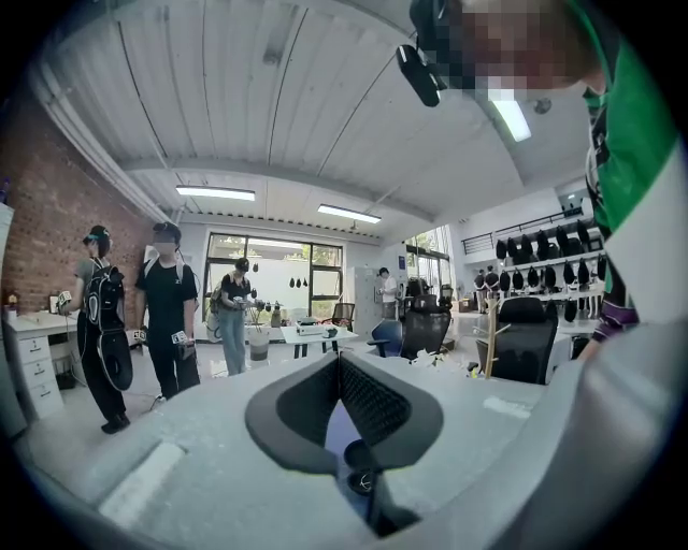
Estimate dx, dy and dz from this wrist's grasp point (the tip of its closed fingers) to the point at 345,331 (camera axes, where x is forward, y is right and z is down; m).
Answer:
(1.577, 0.043, 0.586)

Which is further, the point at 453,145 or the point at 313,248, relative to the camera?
the point at 313,248

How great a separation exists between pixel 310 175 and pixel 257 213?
1.782 metres

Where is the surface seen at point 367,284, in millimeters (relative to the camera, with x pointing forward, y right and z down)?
(4245, 693, 318)

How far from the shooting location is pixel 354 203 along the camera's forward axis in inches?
121.09

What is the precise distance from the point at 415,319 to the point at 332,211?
2.053 metres

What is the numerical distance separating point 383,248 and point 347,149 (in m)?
3.732

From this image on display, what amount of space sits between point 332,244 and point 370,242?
3.796 feet

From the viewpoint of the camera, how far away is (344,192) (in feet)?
7.833

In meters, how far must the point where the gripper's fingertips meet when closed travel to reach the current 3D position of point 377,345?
1.594

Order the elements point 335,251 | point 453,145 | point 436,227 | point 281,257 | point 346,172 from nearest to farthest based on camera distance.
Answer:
point 453,145, point 346,172, point 436,227, point 281,257, point 335,251

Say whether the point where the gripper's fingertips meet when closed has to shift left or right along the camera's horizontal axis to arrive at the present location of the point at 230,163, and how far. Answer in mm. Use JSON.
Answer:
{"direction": "left", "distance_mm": 1481}

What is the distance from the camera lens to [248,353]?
270.7cm

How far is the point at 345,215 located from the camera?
2.721 metres

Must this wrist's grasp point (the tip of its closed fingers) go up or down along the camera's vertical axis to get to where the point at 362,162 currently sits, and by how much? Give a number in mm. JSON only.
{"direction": "up", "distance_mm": 1551}

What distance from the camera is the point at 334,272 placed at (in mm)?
4694

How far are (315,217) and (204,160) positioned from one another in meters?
2.441

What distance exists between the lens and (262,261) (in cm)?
386.6

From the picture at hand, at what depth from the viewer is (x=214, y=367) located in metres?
1.967

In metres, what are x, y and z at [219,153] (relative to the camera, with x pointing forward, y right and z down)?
(1.530, -1.569, -1.550)

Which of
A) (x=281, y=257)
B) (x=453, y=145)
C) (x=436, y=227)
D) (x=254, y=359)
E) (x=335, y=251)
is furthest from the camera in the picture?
(x=335, y=251)

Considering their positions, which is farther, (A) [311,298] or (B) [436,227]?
(A) [311,298]

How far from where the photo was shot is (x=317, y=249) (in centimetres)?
449.4

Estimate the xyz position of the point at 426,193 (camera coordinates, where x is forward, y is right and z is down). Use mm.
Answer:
(2585, 1547, -1423)

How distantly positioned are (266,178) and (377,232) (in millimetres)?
3395

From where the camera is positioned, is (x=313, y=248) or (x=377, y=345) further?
(x=313, y=248)

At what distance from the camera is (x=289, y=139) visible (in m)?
1.540
